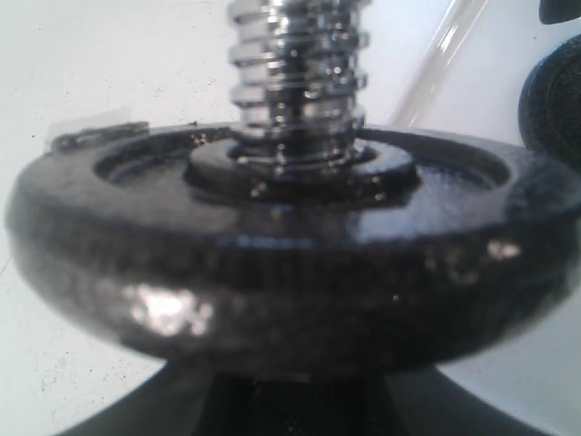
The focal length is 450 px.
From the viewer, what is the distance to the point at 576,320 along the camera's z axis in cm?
18.6

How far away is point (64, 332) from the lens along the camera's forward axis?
0.822ft

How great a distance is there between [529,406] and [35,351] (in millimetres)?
246

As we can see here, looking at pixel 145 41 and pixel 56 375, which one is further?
pixel 145 41

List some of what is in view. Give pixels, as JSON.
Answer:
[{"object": "black disc", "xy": [291, 262]}]

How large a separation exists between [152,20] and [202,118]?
116mm

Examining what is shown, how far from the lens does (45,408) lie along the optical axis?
23.4 centimetres

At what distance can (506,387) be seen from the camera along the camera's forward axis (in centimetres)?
18.5

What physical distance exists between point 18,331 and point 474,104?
0.283 metres

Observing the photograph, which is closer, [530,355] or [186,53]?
[530,355]

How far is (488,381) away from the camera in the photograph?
7.36 inches

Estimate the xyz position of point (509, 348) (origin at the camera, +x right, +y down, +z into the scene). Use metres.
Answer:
(0.092, 0.063, 0.189)

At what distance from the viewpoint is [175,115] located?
0.294m

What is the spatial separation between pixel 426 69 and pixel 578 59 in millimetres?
97

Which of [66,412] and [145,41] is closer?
[66,412]

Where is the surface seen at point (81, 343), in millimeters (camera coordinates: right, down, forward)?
(-112, 79, 244)

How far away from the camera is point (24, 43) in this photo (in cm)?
37.9

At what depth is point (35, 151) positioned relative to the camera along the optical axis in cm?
32.6
